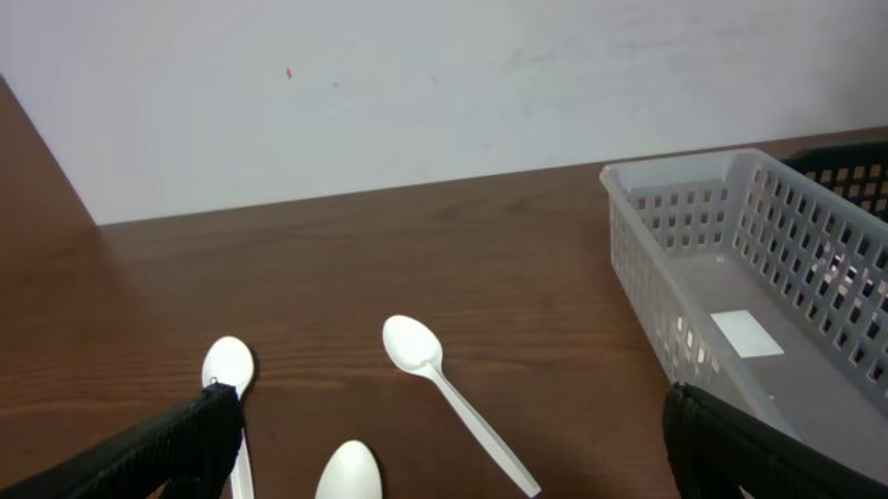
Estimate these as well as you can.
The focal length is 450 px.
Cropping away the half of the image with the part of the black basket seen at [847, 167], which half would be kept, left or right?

Left

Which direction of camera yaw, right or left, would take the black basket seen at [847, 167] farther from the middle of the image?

Left

